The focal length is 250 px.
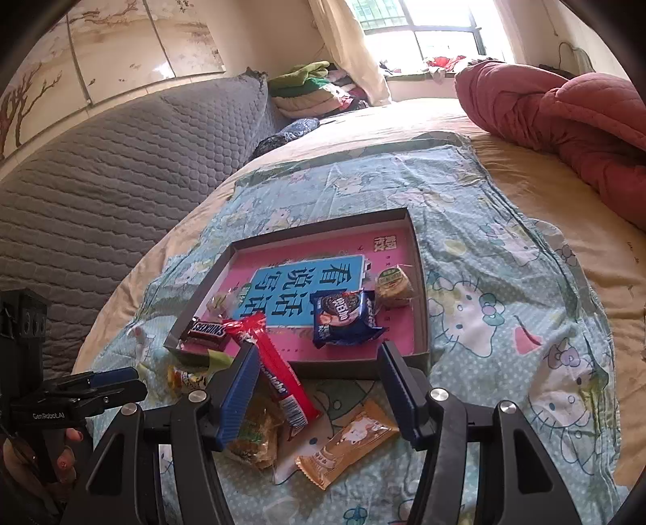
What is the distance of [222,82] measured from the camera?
1030mm

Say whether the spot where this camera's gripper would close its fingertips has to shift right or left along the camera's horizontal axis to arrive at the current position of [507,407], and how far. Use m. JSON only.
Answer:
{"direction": "right", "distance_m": 0.064}

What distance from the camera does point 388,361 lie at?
0.102 metres

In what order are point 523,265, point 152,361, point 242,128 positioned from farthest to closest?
point 242,128
point 152,361
point 523,265

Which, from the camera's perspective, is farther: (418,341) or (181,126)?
(181,126)

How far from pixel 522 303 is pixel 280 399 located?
246mm

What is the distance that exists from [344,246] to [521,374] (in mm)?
272

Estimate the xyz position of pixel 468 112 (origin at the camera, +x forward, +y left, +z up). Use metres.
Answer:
(0.520, -0.455, 0.522)

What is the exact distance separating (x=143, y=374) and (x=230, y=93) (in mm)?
1505

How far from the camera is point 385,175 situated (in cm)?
47.9

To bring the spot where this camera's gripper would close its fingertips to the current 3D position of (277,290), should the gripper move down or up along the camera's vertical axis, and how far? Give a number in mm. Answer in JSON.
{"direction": "up", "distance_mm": 26}

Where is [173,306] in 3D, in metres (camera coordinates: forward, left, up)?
(0.389, 0.263, -0.043)

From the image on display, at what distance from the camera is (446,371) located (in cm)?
16.2

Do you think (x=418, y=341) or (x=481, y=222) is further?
(x=481, y=222)

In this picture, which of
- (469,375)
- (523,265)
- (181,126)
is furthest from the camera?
(181,126)

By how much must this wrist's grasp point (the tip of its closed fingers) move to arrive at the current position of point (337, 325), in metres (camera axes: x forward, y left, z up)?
(0.080, -0.014, 0.000)

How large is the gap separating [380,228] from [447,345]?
20.6 cm

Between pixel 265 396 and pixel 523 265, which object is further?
pixel 523 265

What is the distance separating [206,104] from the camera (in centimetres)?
90.6

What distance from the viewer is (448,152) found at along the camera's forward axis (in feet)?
1.589

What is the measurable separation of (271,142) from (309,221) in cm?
95.5

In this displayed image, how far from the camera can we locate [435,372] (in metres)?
0.166

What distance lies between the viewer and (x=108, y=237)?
52.6cm

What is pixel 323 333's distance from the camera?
0.210 m

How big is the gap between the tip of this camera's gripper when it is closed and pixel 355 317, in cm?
8.4

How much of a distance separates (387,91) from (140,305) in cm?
245.4

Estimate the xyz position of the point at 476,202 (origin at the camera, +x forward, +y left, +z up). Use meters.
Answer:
(0.327, -0.251, 0.129)
